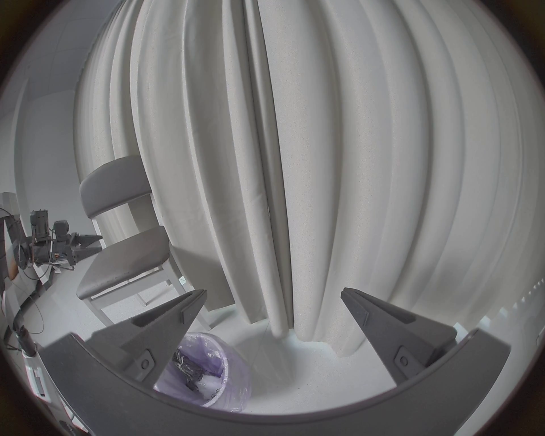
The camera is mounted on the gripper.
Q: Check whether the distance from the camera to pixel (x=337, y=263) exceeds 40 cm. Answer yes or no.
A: No
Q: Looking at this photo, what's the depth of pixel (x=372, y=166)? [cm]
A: Its depth is about 19.0 cm.
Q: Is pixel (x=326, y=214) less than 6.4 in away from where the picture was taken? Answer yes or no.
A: No
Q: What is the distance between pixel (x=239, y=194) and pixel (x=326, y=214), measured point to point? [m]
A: ~0.220 m
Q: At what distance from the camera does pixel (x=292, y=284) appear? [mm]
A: Pixel (x=292, y=284) sits about 391 mm away.
